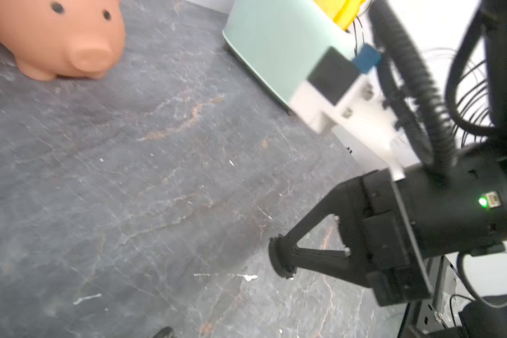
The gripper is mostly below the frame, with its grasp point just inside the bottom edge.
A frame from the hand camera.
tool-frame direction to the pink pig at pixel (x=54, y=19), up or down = up
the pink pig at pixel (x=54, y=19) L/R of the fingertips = left
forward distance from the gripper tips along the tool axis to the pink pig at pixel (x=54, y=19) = 18 cm
